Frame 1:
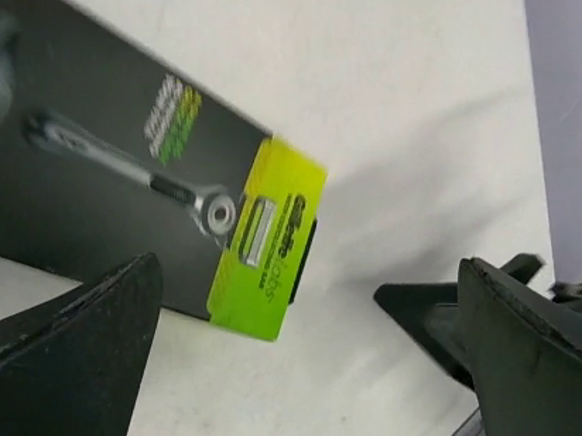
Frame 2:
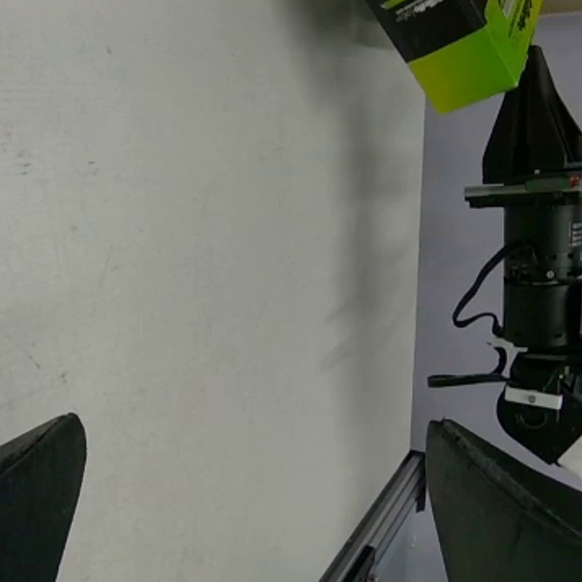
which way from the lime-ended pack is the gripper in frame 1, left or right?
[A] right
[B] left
[A]
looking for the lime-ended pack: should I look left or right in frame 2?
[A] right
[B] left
[A]
